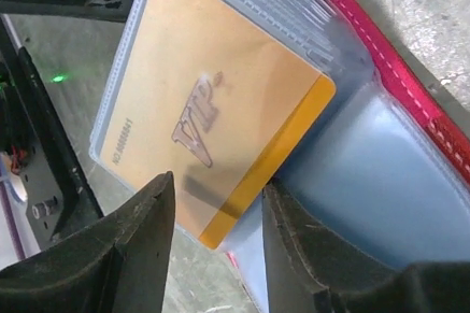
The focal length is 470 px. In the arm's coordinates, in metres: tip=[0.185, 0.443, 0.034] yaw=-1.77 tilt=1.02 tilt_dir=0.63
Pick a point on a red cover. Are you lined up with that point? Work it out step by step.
Red cover: pixel (461, 151)
Going straight down, the gripper lands at: (216, 185)
Offset right in the picture ≈ 0.067 m
Offset up in the picture ≈ 0.024 m
Picture right, in the arm's axes = (cos(yaw), sin(yaw)) = (cos(-1.77), sin(-1.77)) = (-0.198, -0.980)
Picture up, in the arm's axes = (-sin(yaw), cos(yaw)) = (0.980, -0.198)
Move = offset right × picture right + offset up × picture up = 0.067 × (-0.198, -0.980) + 0.024 × (0.980, -0.198) = (0.010, -0.070) m
New position = tip + move = (0.185, 0.443) + (0.010, -0.070) = (0.195, 0.373) m
Distance to move = √(0.010² + (-0.070)²) = 0.071 m
Lined up (within 0.02 m)? 0.071 ≥ 0.02, so no
